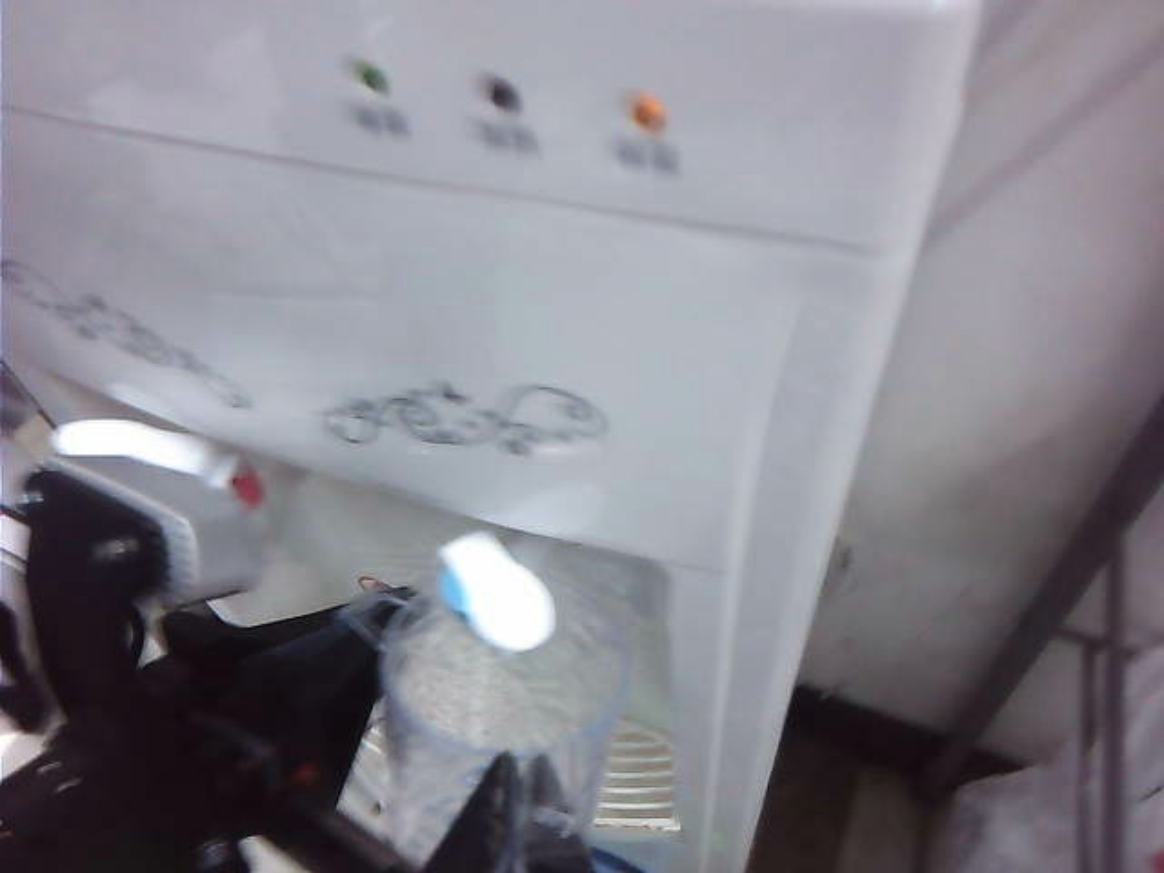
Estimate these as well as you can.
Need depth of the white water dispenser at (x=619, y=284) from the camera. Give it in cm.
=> 14.8
